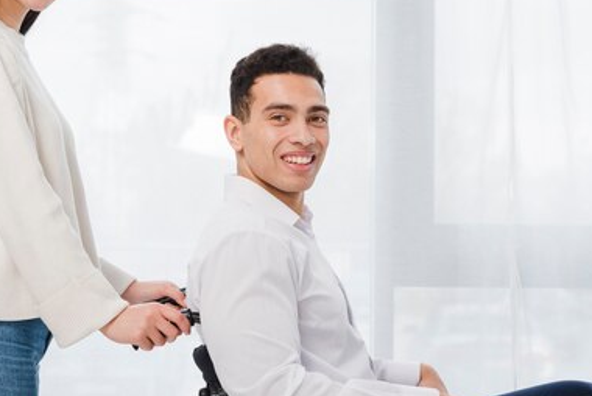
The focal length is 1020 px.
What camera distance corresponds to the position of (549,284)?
2637mm

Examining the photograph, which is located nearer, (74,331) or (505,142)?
(74,331)

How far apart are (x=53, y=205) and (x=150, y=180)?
128 cm

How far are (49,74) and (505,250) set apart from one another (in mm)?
1274

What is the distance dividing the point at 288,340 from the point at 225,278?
13cm

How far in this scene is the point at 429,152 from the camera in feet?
8.64

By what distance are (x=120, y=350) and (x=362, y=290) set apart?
644 millimetres

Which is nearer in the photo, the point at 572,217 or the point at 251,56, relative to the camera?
the point at 251,56

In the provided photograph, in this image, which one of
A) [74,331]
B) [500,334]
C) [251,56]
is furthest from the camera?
[500,334]

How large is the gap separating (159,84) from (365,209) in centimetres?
63

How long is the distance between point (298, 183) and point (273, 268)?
23cm

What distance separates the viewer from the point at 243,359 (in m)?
1.43

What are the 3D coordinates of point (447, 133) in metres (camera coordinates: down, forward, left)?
(-0.17, 2.63, -0.40)

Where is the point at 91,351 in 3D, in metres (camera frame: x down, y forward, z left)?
(0.40, 2.67, 0.53)

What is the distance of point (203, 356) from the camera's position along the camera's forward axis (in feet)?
5.03

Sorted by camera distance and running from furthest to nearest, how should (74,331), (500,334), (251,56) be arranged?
(500,334), (251,56), (74,331)

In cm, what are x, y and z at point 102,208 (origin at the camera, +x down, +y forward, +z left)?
(3, 267, 50)

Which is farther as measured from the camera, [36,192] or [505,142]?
[505,142]

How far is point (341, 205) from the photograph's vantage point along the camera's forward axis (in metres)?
2.65

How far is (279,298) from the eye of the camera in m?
1.46

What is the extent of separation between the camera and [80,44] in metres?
2.69

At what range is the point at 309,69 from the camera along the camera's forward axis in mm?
1702

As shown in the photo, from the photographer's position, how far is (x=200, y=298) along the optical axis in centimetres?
149
